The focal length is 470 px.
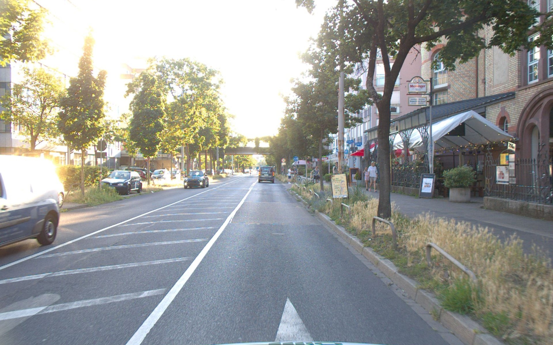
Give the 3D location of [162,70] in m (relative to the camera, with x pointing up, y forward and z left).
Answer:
(10.28, 50.63, 12.89)

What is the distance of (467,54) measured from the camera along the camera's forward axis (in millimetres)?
12741

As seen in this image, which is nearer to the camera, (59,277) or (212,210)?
(59,277)

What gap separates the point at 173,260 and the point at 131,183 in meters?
22.7

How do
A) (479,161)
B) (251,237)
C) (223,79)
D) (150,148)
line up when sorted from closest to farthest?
1. (251,237)
2. (479,161)
3. (150,148)
4. (223,79)

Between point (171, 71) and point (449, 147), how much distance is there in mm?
36330

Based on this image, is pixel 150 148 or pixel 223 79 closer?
pixel 150 148

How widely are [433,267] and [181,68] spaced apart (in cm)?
4939

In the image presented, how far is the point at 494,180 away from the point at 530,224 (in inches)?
155

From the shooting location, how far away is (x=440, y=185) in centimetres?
2091

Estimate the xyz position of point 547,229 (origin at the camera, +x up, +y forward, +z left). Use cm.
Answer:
(-117, 953, -545)

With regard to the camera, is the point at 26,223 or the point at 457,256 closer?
the point at 457,256

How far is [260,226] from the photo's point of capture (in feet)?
42.6

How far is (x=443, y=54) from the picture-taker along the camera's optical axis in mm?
12359

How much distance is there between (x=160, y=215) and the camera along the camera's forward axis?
595 inches

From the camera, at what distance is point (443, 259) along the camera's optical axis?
6.64m

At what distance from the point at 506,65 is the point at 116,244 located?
18.8 metres

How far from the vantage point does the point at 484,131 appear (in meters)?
21.4

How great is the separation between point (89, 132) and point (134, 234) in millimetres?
15070

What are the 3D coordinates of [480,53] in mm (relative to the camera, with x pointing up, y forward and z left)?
(3078, 12921, -5539)

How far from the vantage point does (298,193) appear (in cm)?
2851

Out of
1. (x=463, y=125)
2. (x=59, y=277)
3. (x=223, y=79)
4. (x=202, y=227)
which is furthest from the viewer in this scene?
(x=223, y=79)

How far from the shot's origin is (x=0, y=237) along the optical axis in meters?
7.88
